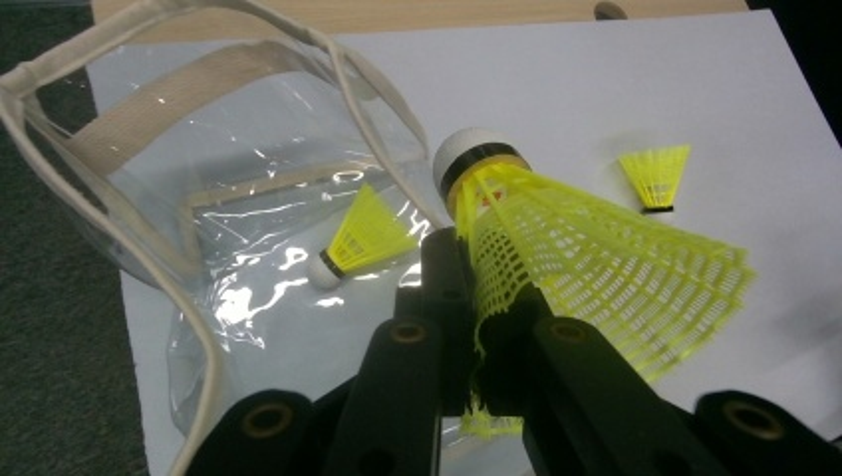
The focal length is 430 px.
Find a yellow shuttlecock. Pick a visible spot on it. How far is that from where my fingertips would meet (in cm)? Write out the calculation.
Where the fingertips would meet: pixel (460, 262), depth ≈ 11.2 cm
Yellow shuttlecock: pixel (372, 238), depth ≈ 31.9 cm
Ahead = object depth - fingertip depth = 31.9 - 11.2 = 20.7 cm
Right of the fingertips ≈ -4.6 cm
Down from the fingertips ≈ -0.5 cm
Straight-line distance = √(ahead² + right² + down²) = √(20.7² + (-4.6)² + (-0.5)²) = 21.2 cm
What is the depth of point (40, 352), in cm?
86.3
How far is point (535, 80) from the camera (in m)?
0.44
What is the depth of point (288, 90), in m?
0.37
